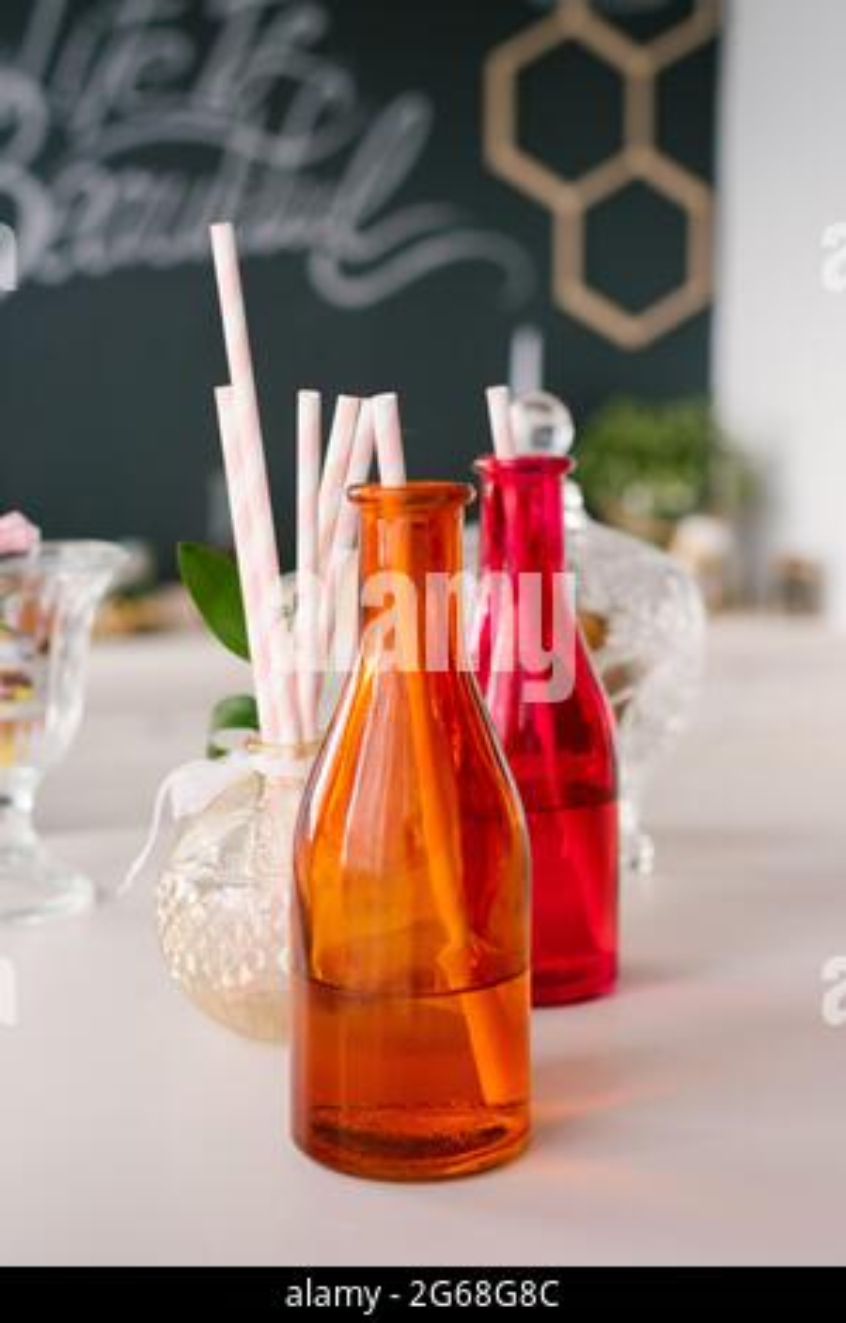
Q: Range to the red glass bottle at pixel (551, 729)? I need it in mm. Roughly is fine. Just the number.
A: 1001
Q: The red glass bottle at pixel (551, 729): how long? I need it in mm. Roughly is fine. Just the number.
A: 198
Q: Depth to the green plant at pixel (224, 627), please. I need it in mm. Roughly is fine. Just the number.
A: 960
